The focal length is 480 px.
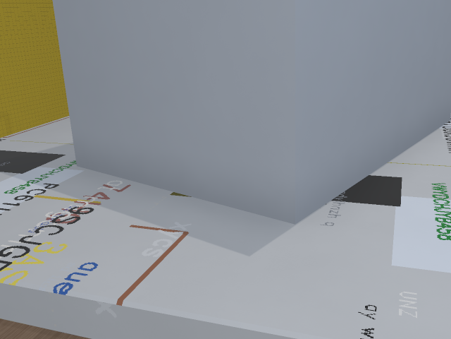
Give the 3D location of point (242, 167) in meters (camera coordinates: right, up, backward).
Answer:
(0.012, 0.001, -0.351)

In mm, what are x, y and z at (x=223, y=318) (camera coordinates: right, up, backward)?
(-1, -73, -235)

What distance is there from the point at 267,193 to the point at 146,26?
0.529ft

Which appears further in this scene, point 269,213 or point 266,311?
point 269,213

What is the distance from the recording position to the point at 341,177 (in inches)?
15.03

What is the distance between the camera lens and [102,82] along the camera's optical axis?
1.406 ft

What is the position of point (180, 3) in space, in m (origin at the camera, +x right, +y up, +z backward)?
(-0.033, 0.120, -0.347)

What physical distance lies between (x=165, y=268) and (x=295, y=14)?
6.78 inches

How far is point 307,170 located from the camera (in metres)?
0.336

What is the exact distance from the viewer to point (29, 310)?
0.279m

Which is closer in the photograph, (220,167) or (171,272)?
(171,272)

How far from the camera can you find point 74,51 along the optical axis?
0.443 metres

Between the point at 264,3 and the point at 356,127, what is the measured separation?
13.9 centimetres

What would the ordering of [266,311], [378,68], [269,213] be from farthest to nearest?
[378,68]
[269,213]
[266,311]

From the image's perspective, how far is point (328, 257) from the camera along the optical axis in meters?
0.288

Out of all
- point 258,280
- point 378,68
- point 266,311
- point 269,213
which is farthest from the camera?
point 378,68

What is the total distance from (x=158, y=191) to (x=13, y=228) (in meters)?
0.117

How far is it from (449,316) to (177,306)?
133 millimetres

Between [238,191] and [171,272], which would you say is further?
[238,191]

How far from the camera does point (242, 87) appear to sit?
332 mm

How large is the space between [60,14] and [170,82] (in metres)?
0.147

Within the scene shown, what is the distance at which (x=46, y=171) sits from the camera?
1.568ft

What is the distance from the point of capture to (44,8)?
8.895 feet
